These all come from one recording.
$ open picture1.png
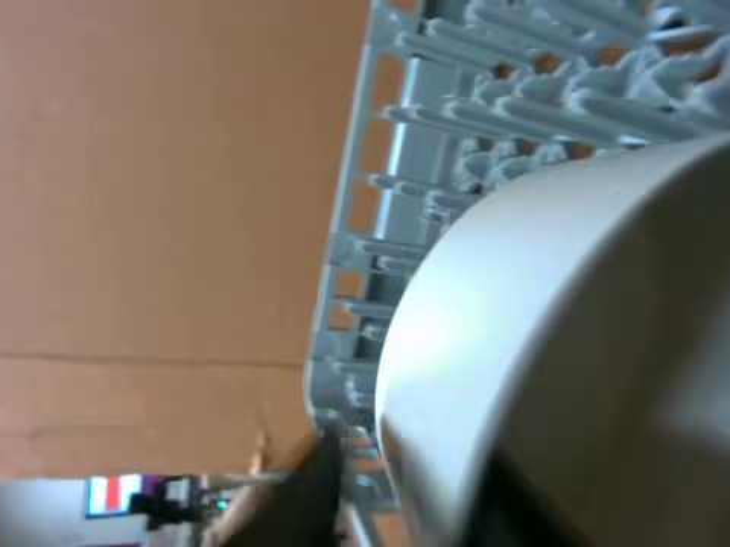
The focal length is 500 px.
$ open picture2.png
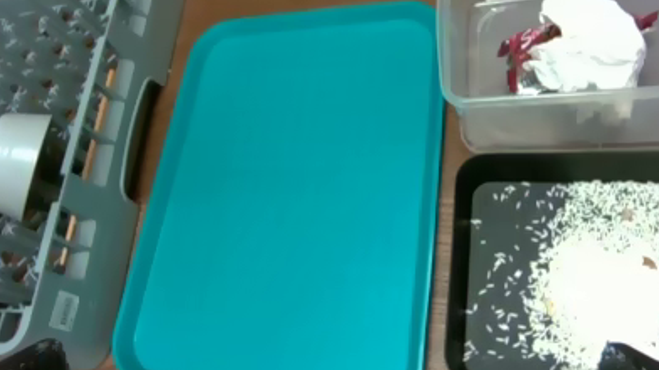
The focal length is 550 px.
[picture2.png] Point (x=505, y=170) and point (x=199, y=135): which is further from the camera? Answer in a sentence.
Point (x=199, y=135), it's more distant.

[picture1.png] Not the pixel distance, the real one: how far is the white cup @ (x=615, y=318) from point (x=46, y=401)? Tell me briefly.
Just about 56.4 centimetres.

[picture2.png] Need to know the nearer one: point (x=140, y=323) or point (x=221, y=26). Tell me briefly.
Point (x=140, y=323), I think.

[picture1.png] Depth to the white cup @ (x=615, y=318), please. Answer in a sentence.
It's about 14.0 centimetres away.

